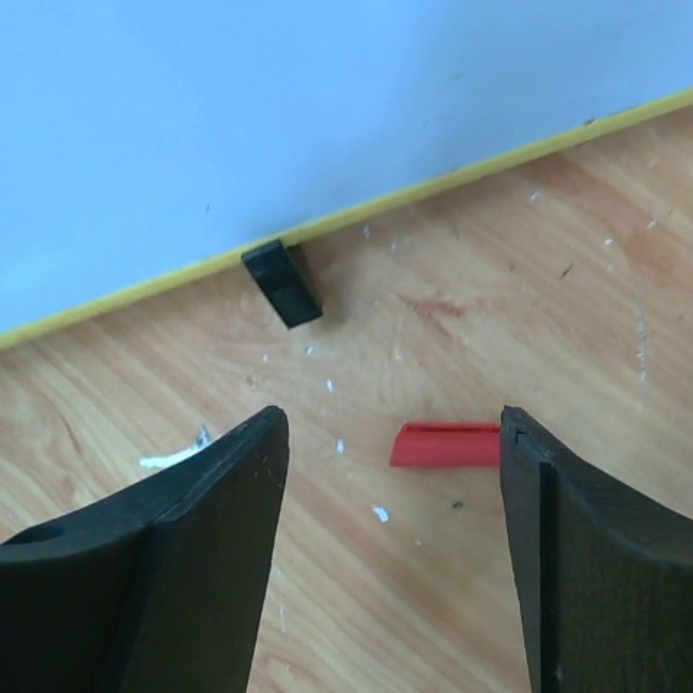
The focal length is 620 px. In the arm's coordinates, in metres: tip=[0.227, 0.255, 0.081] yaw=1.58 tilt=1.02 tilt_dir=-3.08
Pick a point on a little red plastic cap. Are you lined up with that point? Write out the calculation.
Little red plastic cap: pixel (443, 443)
Spot straight below the gripper: (413, 427)
Offset right in the image ~ 0.010 m
Offset up in the image ~ -0.005 m
Image right, in the arm's axes = (cos(yaw), sin(yaw)) = (cos(1.58), sin(1.58)) = (-0.009, 1.000)
Image up, in the arm's axes = (-sin(yaw), cos(yaw)) = (-1.000, -0.009)
Move = offset right * image right + offset up * image up = 0.010 * (-0.009, 1.000) + (-0.005) * (-1.000, -0.009) = (0.005, 0.010) m
New position = tip + move = (0.227, 0.255) + (0.005, 0.010) = (0.232, 0.265) m
Distance to move = sqrt(0.005**2 + 0.010**2) = 0.011 m
Lined up (within 0.02 m)? 0.011 < 0.02, so yes
